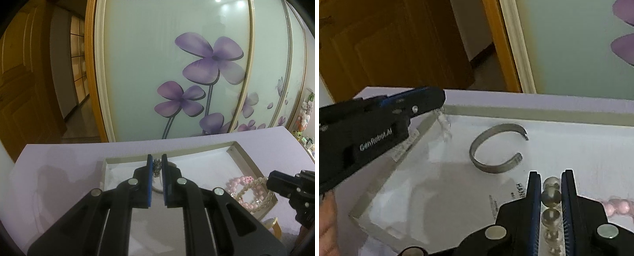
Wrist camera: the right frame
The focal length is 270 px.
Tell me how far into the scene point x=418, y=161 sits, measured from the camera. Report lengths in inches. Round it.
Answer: 13 in
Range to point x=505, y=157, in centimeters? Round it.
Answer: 28 cm
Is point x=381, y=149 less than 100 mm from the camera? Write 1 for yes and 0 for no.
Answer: 0
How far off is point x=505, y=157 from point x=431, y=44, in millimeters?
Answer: 1582 mm
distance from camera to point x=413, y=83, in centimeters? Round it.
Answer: 165 cm
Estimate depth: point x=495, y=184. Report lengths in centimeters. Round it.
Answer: 26 cm
